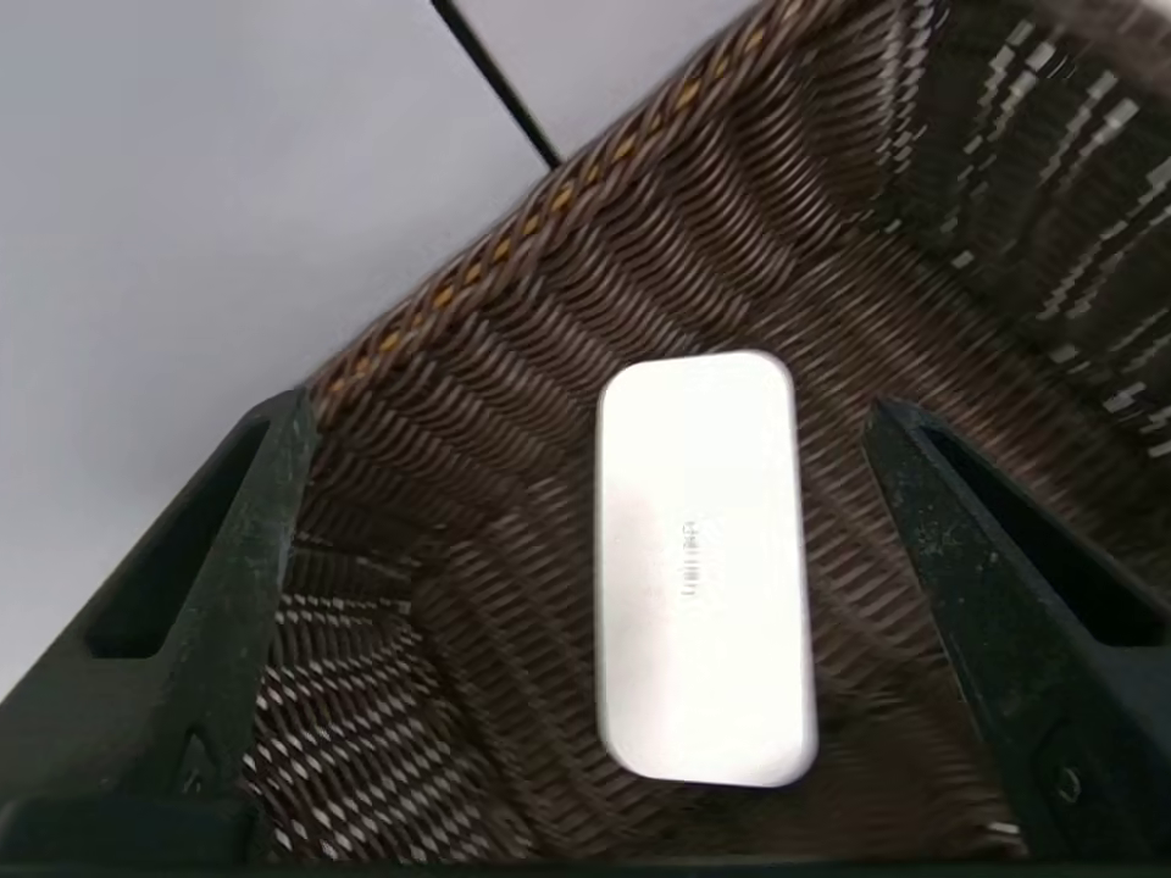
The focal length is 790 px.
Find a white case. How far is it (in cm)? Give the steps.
Position in the image: (704, 613)
Edges: (688, 357), (711, 782)
Apparent size = sqrt((711 - 688)**2 + (782 - 357)**2) = 426 px
Actual size ~ 13.1 cm
Distance from the camera = focal length * actual size / apparent size = 790 * 13.1 / 426 = 24.3 cm
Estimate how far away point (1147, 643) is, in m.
0.080
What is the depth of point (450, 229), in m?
0.224
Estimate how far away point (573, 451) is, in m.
0.304
